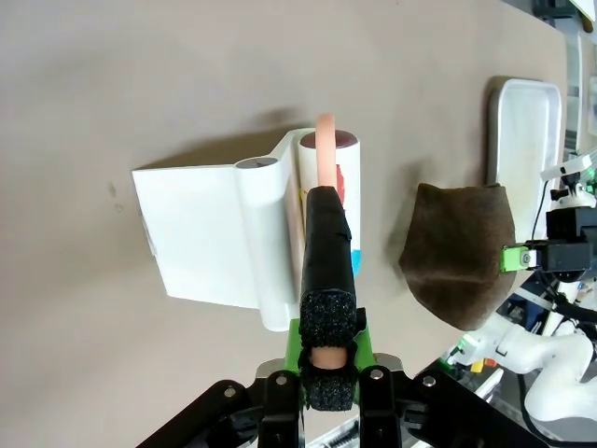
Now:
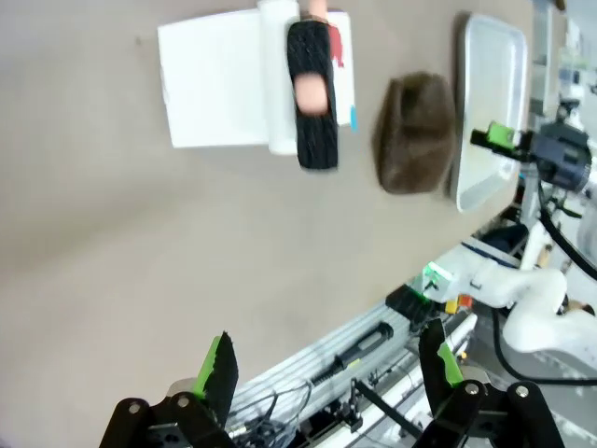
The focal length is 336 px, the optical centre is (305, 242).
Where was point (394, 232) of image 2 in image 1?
[413, 327]
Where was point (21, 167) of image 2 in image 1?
[18, 318]
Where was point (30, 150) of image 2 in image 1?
[22, 304]
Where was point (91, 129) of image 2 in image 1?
[79, 284]
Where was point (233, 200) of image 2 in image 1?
[236, 333]
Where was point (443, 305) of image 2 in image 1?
[468, 367]
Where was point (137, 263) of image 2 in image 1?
[143, 393]
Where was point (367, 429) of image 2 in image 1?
out of view
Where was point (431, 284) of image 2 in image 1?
[457, 349]
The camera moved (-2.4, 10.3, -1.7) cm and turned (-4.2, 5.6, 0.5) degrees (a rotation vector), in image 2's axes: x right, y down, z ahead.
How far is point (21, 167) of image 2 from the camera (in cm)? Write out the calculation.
Same point in image 1: (18, 318)
Lens distortion: too large to triangulate
Depth by eye ≈ 18.4 cm
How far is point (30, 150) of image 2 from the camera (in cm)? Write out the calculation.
Same point in image 1: (22, 304)
Lens distortion: too large to triangulate
Depth by eye ≈ 18.4 cm
